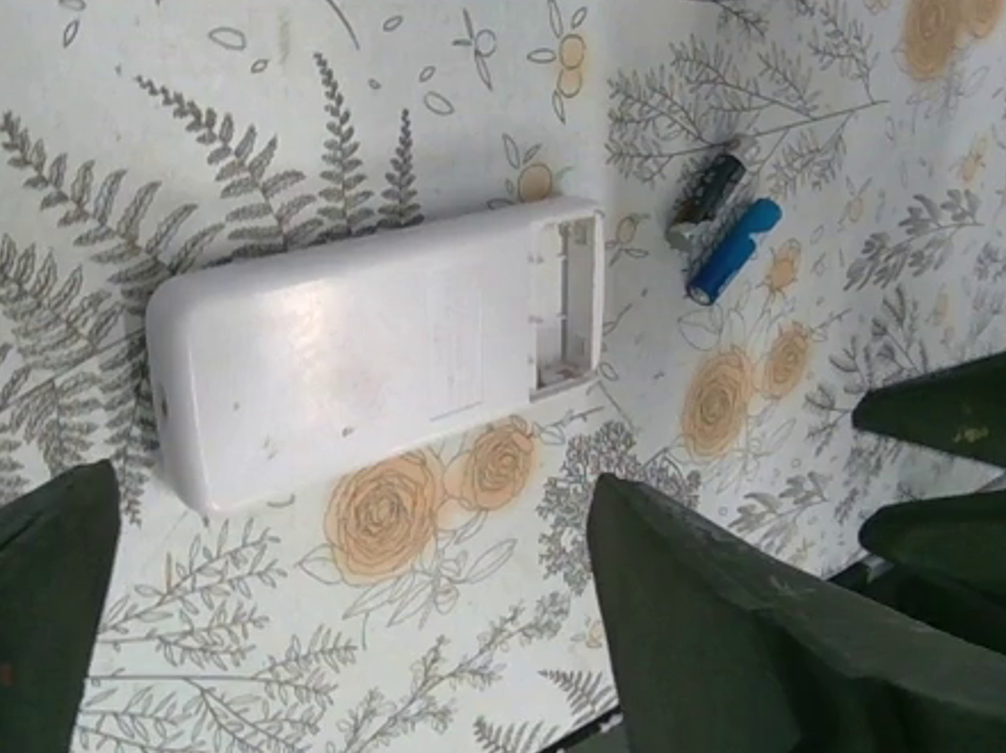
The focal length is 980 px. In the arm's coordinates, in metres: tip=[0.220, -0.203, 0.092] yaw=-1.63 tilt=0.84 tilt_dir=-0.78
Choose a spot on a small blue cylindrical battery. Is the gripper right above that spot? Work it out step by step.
Small blue cylindrical battery: pixel (731, 256)
Spot straight below the gripper: (158, 393)
Error right in the image: about 0.201 m
Error up in the image: about 0.011 m
Image right, in the arm's axes = (cos(yaw), sin(yaw)) = (cos(-1.63), sin(-1.63)) = (-0.059, -0.998)
Image up, in the arm's axes = (-sin(yaw), cos(yaw)) = (0.998, -0.059)
Move = error right * image right + error up * image up = 0.201 * (-0.059, -0.998) + 0.011 * (0.998, -0.059) = (-0.001, -0.201) m
Target = tip + move = (0.220, -0.203) + (-0.001, -0.201) = (0.219, -0.404) m
Distance to move = sqrt((-0.001)^2 + (-0.201)^2) = 0.201 m
Lined up (within 0.02 m)? 0.201 >= 0.02, so no
